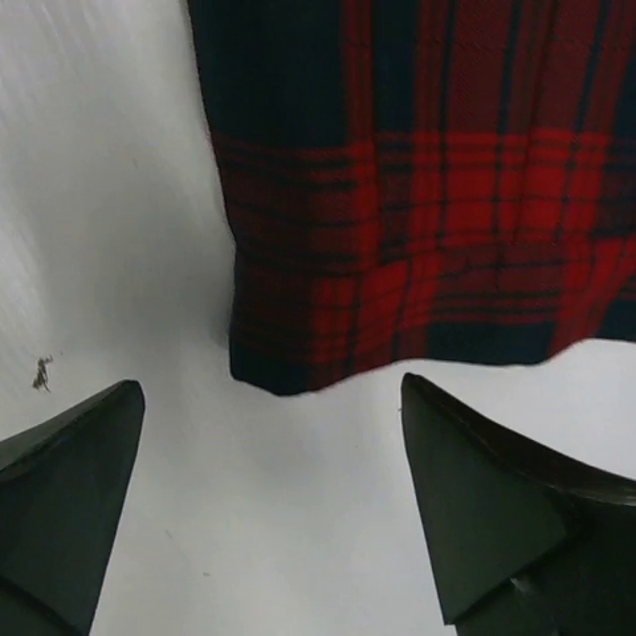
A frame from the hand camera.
Query: What's the along-axis gap between the gripper tips and the plaid cloth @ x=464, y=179? (in centimetres) Answer in JSON.
Result: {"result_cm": 6.2}
Query: To get my fingers lined up with the plaid cloth, which way and how far do I move sideways? (in centimetres) Answer in JSON. Count right as positive.
Result: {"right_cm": 6.2}
